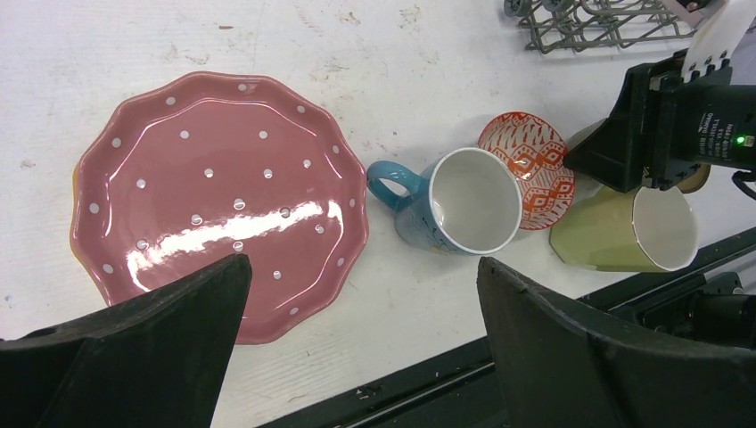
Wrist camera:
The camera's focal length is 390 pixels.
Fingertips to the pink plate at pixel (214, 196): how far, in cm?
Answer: 17.5 cm
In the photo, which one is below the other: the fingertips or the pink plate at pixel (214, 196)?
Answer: the fingertips
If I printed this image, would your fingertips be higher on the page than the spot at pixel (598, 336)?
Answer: yes
